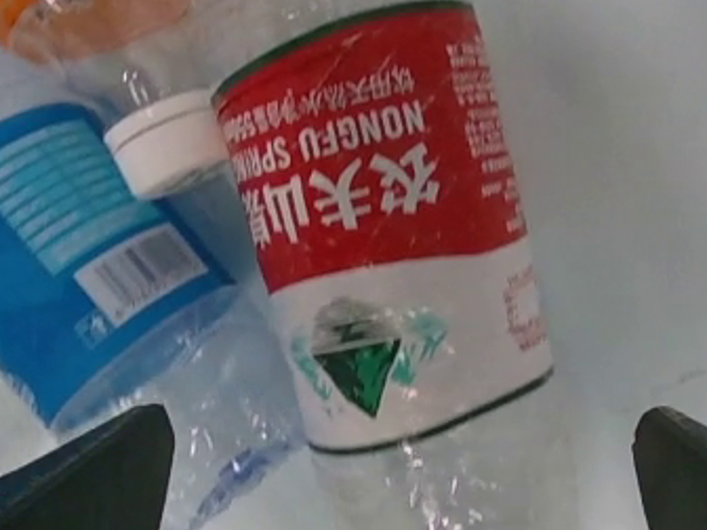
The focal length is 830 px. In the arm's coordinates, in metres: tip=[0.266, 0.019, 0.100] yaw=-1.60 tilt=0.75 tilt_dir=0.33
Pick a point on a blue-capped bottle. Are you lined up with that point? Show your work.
Blue-capped bottle: pixel (95, 301)
Spot straight below the gripper: (434, 396)
Gap right in the image: about -0.083 m
Gap up in the image: about 0.016 m
Image right, in the arm's axes = (cos(yaw), sin(yaw)) = (cos(-1.60), sin(-1.60)) = (-0.029, -1.000)
Image up, in the arm's axes = (-sin(yaw), cos(yaw)) = (1.000, -0.029)
Move = gap right * image right + gap up * image up = -0.083 * (-0.029, -1.000) + 0.016 * (1.000, -0.029) = (0.018, 0.083) m
New position = tip + move = (0.266, 0.019) + (0.018, 0.083) = (0.284, 0.102) m
Length of the move = sqrt(0.018^2 + 0.083^2) = 0.085 m
Lined up (within 0.02 m)? 0.085 >= 0.02, so no
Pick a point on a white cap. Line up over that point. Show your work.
White cap: pixel (167, 148)
Spot straight below the gripper: (434, 396)
Gap right in the image: about -0.071 m
Gap up in the image: about 0.051 m
Image right, in the arm's axes = (cos(yaw), sin(yaw)) = (cos(-1.60), sin(-1.60)) = (-0.029, -1.000)
Image up, in the arm's axes = (-sin(yaw), cos(yaw)) = (1.000, -0.029)
Move = gap right * image right + gap up * image up = -0.071 * (-0.029, -1.000) + 0.051 * (1.000, -0.029) = (0.053, 0.070) m
New position = tip + move = (0.266, 0.019) + (0.053, 0.070) = (0.319, 0.089) m
Length of the move = sqrt(0.053^2 + 0.070^2) = 0.088 m
Lined up before moving (within 0.02 m)? 0.088 >= 0.02, so no
